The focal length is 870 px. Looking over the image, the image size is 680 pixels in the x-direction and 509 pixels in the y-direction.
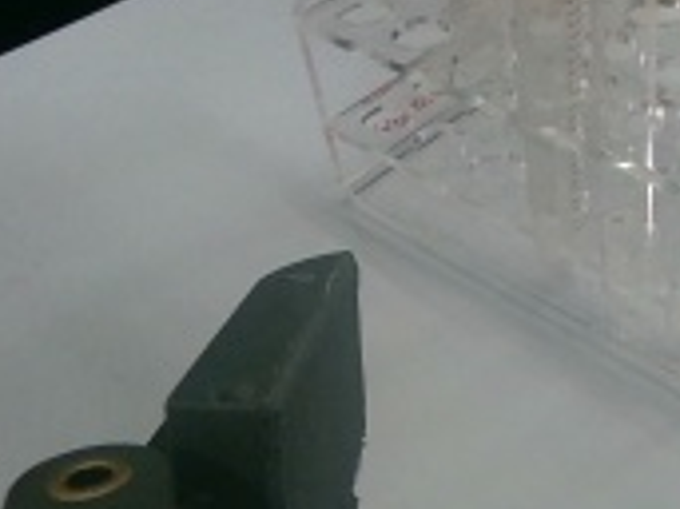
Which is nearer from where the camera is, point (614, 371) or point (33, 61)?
point (614, 371)

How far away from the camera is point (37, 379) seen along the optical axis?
0.282 meters

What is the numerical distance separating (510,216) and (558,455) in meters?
0.073

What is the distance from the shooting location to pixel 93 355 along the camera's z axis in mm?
285

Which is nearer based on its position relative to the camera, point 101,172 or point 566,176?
point 566,176

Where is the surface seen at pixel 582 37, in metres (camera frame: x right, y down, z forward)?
(0.058, -0.052, 0.203)

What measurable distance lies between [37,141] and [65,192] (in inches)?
1.65

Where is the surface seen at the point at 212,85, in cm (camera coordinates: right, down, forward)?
(-5.1, -7.1, 39.4)

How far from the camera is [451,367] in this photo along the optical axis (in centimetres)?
25.1

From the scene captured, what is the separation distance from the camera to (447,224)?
293mm

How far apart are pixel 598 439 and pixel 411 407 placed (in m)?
0.053

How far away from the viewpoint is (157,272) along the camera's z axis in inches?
12.17

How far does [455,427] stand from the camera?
23.5cm

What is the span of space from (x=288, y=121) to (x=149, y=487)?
300mm

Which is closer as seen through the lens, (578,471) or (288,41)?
(578,471)

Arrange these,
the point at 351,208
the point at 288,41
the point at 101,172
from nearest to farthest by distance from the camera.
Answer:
the point at 351,208
the point at 101,172
the point at 288,41

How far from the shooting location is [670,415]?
22.1 cm

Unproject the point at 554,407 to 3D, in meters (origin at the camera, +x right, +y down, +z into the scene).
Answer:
(0.059, 0.042, 0.232)

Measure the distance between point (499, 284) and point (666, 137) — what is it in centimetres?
8.7

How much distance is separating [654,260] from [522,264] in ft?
0.190

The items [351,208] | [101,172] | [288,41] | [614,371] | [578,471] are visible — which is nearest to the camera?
[578,471]

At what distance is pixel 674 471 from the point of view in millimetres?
209

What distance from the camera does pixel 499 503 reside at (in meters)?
0.214
